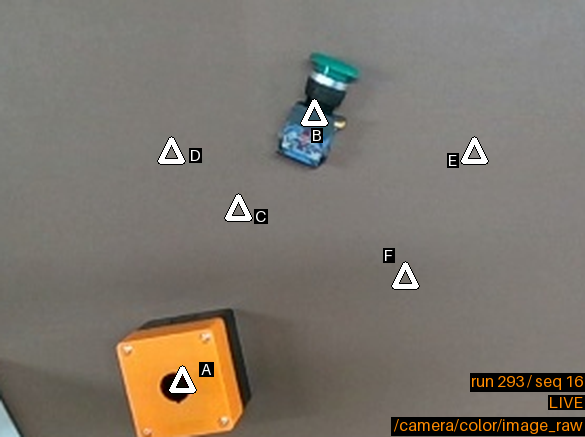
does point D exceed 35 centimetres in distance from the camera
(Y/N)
Y
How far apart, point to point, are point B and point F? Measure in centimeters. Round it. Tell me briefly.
Around 14 centimetres.
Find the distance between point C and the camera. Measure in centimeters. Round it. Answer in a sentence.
The camera is 64 centimetres from point C.
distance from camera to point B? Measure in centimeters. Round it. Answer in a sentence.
The depth is 59 centimetres.
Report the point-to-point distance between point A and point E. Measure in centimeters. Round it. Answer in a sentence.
It's about 28 centimetres.
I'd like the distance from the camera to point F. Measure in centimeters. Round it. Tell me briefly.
Depth: 63 centimetres.
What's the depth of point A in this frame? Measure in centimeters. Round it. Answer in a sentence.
It's about 61 centimetres away.
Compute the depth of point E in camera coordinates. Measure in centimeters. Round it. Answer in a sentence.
It's about 60 centimetres away.
